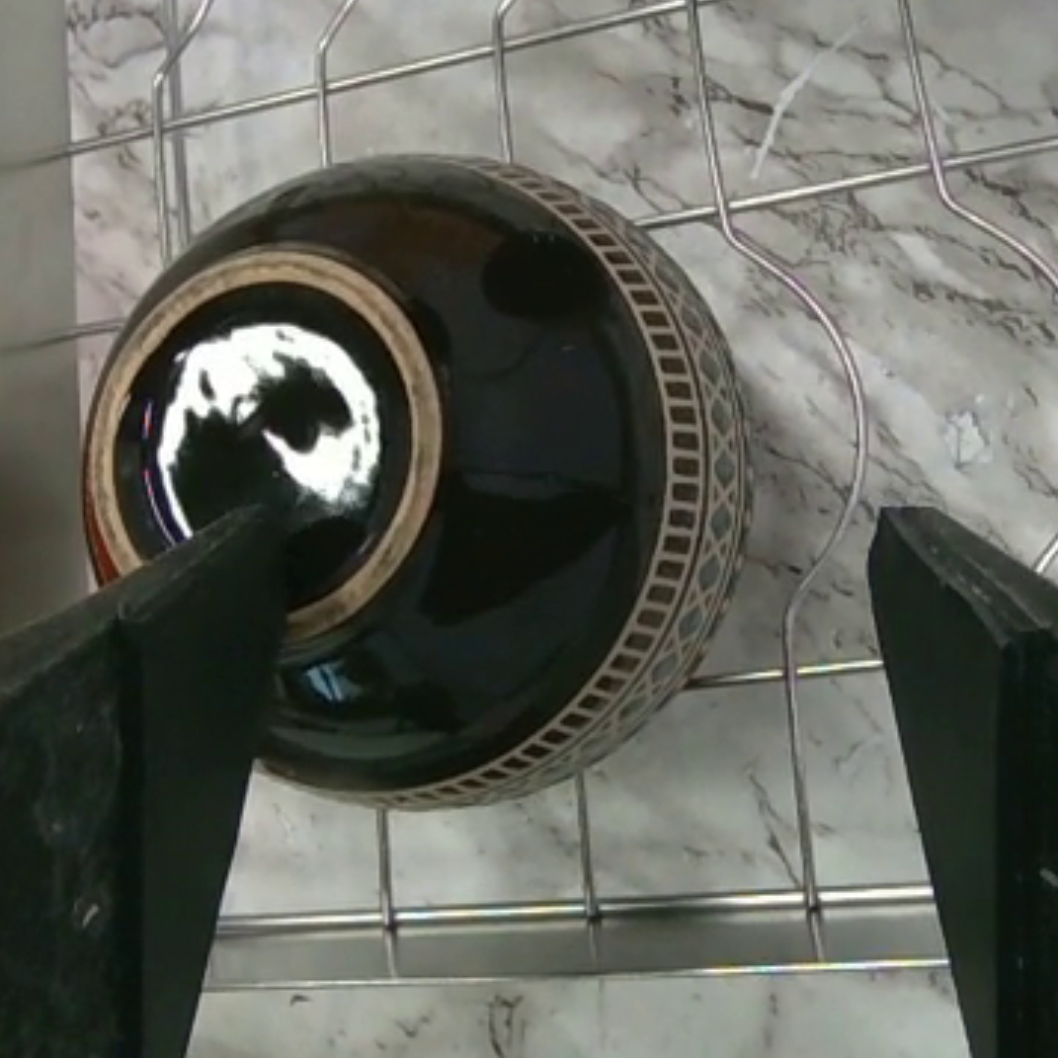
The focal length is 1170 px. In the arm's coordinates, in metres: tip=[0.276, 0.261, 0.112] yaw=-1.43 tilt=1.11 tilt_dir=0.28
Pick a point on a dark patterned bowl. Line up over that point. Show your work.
Dark patterned bowl: at (434, 360)
Where the gripper would land: (606, 532)
Offset right in the image: about -0.020 m
Offset up in the image: about 0.023 m
Image right, in the arm's axes = (cos(yaw), sin(yaw)) = (cos(-1.43), sin(-1.43)) = (0.140, -0.990)
Image up, in the arm's axes = (-sin(yaw), cos(yaw)) = (0.990, 0.140)
Move = offset right * image right + offset up * image up = -0.020 * (0.140, -0.990) + 0.023 * (0.990, 0.140) = (0.020, 0.023) m
Target = tip + move = (0.276, 0.261) + (0.020, 0.023) = (0.296, 0.284) m
Length of the move = sqrt(0.020^2 + 0.023^2) = 0.030 m
Lined up before moving (within 0.02 m)? 0.030 >= 0.02, so no
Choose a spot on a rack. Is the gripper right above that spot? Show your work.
Rack: at (176, 96)
Where the gripper would land: (606, 532)
Offset right in the image: about -0.137 m
Offset up in the image: about 0.121 m
Image right, in the arm's axes = (cos(yaw), sin(yaw)) = (cos(-1.43), sin(-1.43)) = (0.140, -0.990)
Image up, in the arm's axes = (-sin(yaw), cos(yaw)) = (0.990, 0.140)
Move = offset right * image right + offset up * image up = -0.137 * (0.140, -0.990) + 0.121 * (0.990, 0.140) = (0.101, 0.153) m
Target = tip + move = (0.276, 0.261) + (0.101, 0.153) = (0.377, 0.414) m
Length of the move = sqrt(0.101^2 + 0.153^2) = 0.183 m
Lined up (within 0.02 m)? 0.183 >= 0.02, so no
